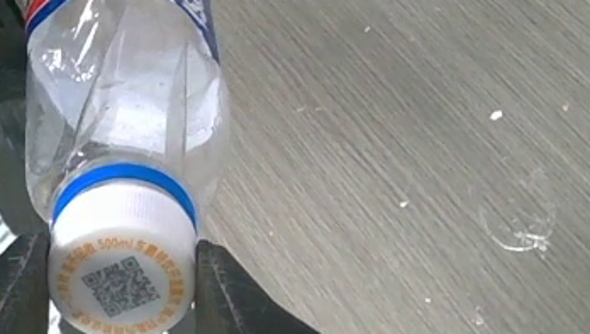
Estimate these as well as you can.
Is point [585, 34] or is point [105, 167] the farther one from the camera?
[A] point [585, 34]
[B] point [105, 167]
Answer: [A]
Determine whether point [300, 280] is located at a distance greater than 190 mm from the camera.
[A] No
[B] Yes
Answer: [B]
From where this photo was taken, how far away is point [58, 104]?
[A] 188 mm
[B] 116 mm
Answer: [A]
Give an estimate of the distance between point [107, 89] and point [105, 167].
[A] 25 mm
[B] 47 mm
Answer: [B]
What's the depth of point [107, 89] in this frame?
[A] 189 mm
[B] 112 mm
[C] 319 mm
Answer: [A]
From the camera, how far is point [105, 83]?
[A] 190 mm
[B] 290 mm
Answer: [A]
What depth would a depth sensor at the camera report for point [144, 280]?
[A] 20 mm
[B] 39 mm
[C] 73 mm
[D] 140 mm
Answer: [D]
